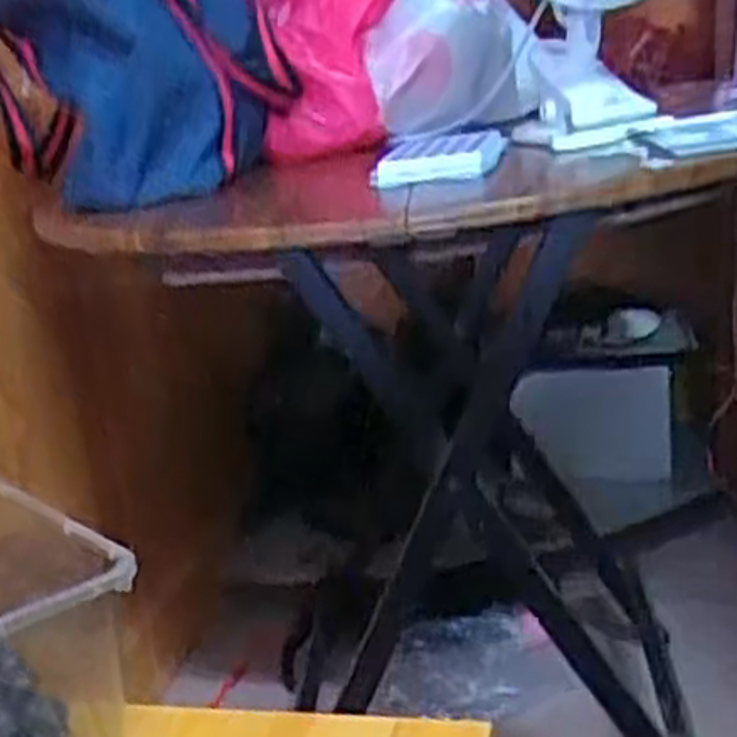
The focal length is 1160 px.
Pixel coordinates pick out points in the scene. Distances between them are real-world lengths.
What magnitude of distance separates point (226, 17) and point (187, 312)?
51.0cm

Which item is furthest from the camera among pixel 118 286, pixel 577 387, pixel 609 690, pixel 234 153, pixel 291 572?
pixel 577 387

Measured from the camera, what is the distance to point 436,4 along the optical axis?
1037 mm

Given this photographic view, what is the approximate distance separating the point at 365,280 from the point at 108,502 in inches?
22.66

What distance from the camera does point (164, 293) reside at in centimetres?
142.9

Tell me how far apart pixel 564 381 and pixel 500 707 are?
0.56 metres

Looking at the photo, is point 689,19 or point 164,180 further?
point 689,19

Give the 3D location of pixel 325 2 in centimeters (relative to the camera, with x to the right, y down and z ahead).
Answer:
(-3.8, -31.3, 101.2)

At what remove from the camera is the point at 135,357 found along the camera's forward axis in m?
1.51

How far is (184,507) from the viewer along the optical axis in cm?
166.6

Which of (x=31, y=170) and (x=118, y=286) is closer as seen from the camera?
(x=31, y=170)

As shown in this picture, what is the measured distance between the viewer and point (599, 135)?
0.95 metres

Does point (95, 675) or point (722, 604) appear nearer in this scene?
point (95, 675)

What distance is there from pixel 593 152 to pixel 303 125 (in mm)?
249

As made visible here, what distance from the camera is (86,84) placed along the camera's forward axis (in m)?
0.98

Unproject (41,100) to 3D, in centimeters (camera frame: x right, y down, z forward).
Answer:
(-28.5, -23.3, 100.6)

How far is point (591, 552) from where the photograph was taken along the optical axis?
5.583ft

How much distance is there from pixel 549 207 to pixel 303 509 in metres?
0.94

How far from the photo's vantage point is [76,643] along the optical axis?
2.006 ft

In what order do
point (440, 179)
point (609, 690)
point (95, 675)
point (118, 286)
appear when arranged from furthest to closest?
1. point (118, 286)
2. point (609, 690)
3. point (440, 179)
4. point (95, 675)

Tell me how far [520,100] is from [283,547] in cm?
81.1

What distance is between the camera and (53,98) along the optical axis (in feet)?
3.28

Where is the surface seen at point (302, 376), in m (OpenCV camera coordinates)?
(-0.089, 0.010, 1.542)
